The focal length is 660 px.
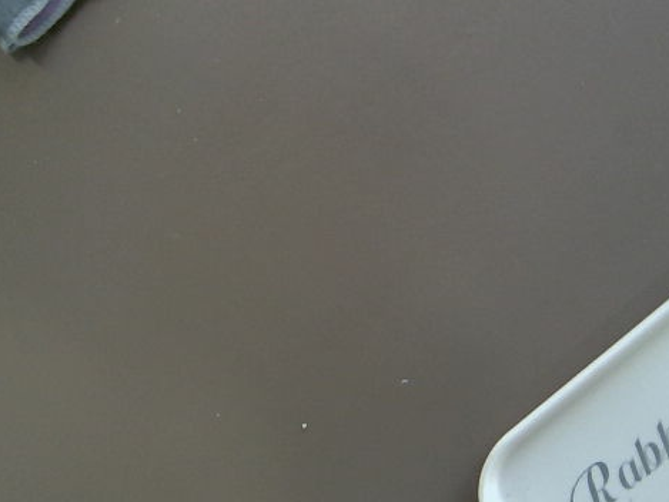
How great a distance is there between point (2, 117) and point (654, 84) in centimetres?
30.4

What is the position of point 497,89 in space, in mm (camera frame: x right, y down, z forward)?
(69, -69, 282)

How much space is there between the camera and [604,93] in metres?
0.274

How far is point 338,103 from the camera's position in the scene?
29.7cm

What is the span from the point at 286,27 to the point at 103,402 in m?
0.203

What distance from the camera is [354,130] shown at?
296 mm

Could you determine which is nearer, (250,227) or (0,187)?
(250,227)

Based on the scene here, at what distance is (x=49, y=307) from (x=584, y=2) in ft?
0.940

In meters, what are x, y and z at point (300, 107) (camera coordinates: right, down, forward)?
(-0.016, -0.065, 0.301)

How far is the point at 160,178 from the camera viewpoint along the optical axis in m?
0.317

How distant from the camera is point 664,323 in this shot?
272 millimetres

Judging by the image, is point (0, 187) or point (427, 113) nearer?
point (427, 113)

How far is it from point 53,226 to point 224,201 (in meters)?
0.092

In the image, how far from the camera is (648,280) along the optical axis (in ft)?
0.899

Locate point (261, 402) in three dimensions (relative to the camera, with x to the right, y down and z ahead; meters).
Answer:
(-0.035, 0.072, 0.313)

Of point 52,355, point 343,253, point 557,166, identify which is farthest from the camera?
point 52,355

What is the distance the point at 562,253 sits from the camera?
281 mm

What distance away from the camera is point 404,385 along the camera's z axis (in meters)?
0.298

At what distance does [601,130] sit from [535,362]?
0.102 meters

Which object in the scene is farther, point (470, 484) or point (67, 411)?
point (67, 411)

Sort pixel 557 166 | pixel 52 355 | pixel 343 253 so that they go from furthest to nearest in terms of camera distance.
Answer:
pixel 52 355
pixel 343 253
pixel 557 166

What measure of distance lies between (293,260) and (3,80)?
174 millimetres

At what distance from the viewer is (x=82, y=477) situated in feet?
1.102
